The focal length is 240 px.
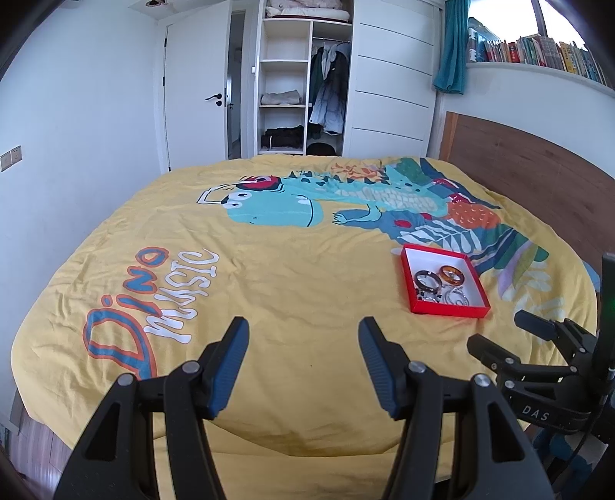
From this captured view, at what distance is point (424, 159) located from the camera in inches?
45.69

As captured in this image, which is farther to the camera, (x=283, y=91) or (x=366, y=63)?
(x=283, y=91)

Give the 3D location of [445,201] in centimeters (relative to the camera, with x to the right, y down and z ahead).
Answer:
(62.0, -25.6, 88.9)

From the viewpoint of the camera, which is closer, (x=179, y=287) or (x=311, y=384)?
(x=311, y=384)

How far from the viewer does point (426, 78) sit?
1271 mm

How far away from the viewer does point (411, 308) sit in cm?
45.0

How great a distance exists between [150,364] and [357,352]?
35.5 centimetres

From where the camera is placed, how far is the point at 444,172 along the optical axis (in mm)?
1053

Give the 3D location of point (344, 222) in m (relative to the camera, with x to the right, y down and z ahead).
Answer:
(0.123, -0.115, 0.724)

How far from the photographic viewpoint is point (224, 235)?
637 mm

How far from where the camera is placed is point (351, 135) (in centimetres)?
157.7

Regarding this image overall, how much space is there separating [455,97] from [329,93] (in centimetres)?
98.2

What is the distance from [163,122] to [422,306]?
2.645 m

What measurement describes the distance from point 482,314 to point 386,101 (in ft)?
5.461

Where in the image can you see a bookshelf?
(538, 50)

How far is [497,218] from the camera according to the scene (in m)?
0.661

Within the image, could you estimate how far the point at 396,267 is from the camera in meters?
0.558

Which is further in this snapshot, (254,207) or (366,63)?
(366,63)
